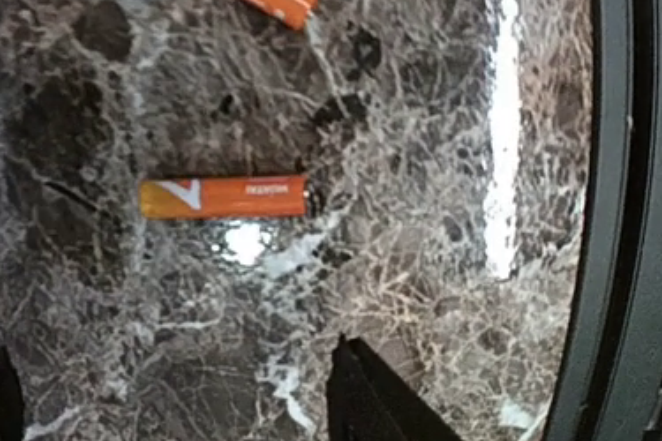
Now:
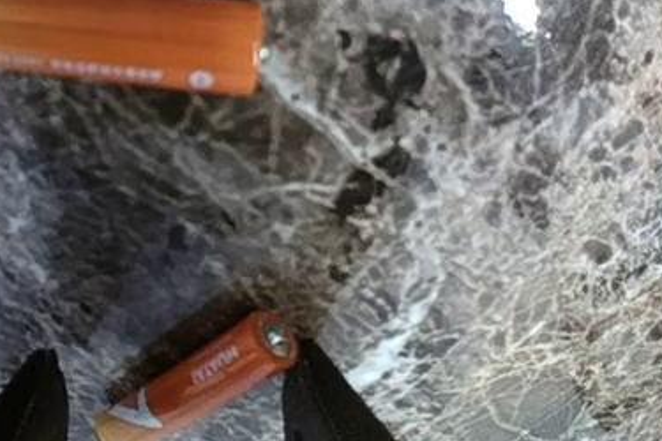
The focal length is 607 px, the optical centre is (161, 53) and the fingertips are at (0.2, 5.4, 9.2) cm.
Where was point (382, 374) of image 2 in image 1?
[297, 266]
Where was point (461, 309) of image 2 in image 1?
[359, 230]
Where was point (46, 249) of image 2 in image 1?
[151, 85]
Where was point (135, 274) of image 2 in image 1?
[192, 120]
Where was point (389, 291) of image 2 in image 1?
[322, 192]
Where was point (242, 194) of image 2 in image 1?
[270, 89]
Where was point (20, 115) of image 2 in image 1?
[184, 2]
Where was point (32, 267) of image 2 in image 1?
[135, 94]
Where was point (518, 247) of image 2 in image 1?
[403, 197]
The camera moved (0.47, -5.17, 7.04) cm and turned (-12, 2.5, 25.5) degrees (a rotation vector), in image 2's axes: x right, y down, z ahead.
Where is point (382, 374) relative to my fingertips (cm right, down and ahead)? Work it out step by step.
Match in image 1: (297, 266)
Lens distortion: too large to triangulate
Estimated depth: about 9.3 cm
Right of the camera: about 3.9 cm
Down from the camera: about 5.7 cm
Offset = (right, down, depth) - fingertips = (3.9, 5.7, 9.3) - (0.2, 5.4, 9.2) = (3.7, 0.3, 0.1) cm
Between the fingers? maybe
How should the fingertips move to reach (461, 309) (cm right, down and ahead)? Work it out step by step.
Match in image 1: (359, 230)
Lens distortion: too large to triangulate
Estimated depth: about 8.5 cm
Right of the camera: about 4.9 cm
Down from the camera: about 4.2 cm
Offset = (right, down, depth) - fingertips = (4.9, 4.2, 8.5) - (0.2, 5.4, 9.2) = (4.7, -1.2, -0.7) cm
Between the fingers? maybe
